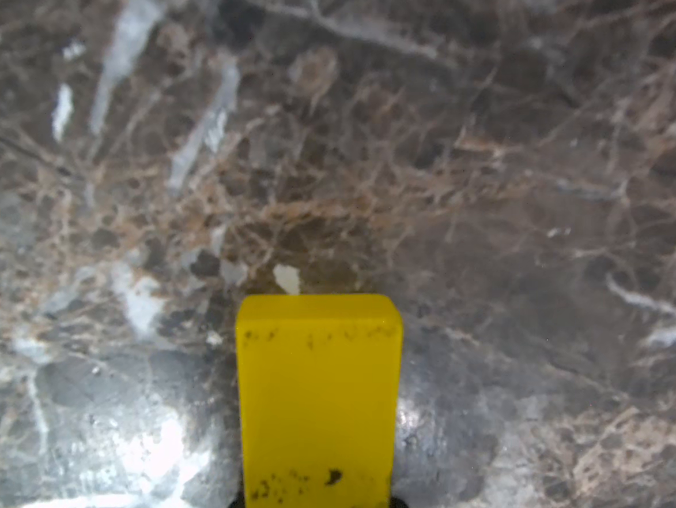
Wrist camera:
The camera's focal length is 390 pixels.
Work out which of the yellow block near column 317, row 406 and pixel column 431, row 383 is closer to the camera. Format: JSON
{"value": "yellow block near column 317, row 406"}
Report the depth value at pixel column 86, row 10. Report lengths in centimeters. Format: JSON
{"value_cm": 6.7}
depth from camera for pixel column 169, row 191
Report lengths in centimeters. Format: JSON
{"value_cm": 7.4}
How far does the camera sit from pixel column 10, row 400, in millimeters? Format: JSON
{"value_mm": 77}
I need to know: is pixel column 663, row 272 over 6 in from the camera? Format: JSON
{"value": false}
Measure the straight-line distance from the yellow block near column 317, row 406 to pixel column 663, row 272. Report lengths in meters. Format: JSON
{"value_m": 0.082}
